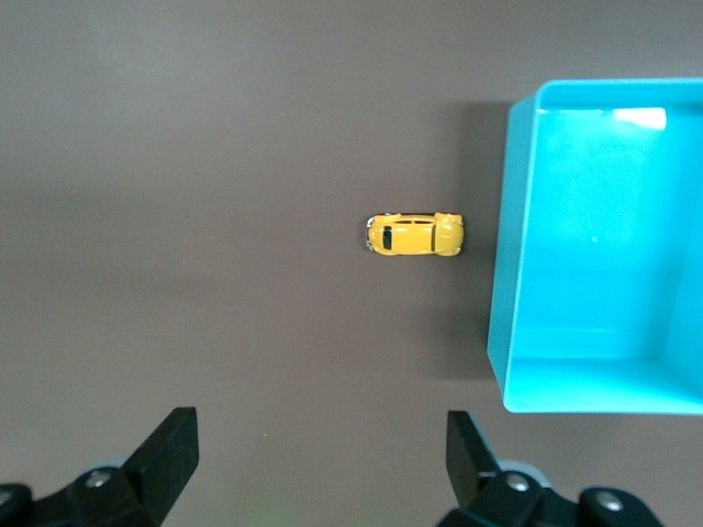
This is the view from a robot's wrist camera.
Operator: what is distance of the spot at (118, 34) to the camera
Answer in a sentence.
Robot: Relative to the camera, the spot at (118, 34) sits at a depth of 438 mm.
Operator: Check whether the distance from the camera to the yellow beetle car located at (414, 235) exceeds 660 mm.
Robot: No
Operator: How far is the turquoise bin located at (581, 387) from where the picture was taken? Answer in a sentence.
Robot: The z-distance from the camera to the turquoise bin located at (581, 387) is 468 mm.
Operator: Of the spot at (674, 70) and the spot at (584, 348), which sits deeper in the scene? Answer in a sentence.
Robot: Looking at the spot at (674, 70) and the spot at (584, 348), the one further back is the spot at (584, 348).
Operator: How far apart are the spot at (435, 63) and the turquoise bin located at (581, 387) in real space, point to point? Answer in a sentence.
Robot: distance from the spot at (435, 63) to the turquoise bin located at (581, 387) is roughly 385 mm
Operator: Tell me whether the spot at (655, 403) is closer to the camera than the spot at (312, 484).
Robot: Yes
